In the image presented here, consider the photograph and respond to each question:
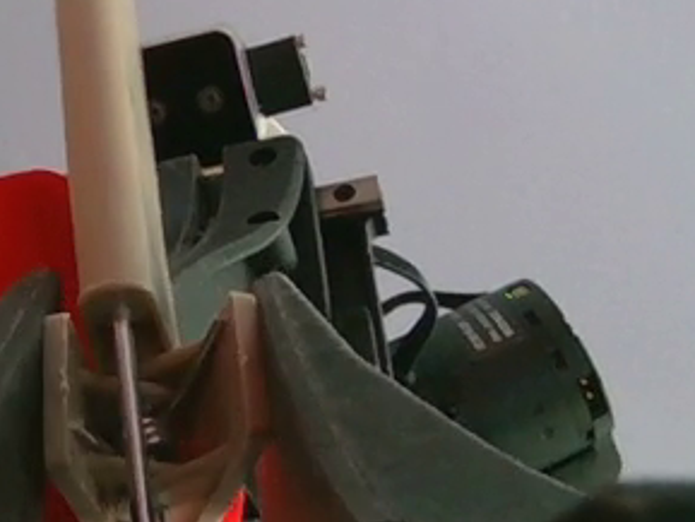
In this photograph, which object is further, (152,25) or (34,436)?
(152,25)

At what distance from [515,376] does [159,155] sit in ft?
0.422

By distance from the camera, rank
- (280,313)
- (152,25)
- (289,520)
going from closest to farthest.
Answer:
(289,520) → (280,313) → (152,25)

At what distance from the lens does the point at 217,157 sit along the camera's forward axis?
1.040ft

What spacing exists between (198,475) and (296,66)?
0.214m

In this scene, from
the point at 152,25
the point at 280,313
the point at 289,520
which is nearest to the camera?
the point at 289,520

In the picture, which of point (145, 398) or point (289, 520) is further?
point (145, 398)

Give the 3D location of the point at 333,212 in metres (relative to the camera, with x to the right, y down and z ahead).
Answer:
(-0.005, -0.014, 0.293)

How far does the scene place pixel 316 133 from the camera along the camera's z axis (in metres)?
0.811

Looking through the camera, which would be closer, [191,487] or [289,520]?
[289,520]

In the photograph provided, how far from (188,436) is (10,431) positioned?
39mm

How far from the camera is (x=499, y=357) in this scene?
338 millimetres

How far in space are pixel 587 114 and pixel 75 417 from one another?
29.38 inches

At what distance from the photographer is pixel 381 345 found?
292 mm

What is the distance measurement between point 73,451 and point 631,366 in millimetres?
724

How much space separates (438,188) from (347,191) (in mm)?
520

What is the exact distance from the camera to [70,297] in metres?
0.153

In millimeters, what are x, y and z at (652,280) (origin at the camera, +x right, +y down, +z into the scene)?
(219, 11, 813)

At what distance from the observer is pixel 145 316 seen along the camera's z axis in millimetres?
135

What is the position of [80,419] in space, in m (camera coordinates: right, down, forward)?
(-0.032, 0.019, 0.123)

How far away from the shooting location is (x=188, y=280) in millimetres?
204

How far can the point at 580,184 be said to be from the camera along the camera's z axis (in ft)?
2.685

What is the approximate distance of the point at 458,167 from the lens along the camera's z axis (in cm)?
81.6
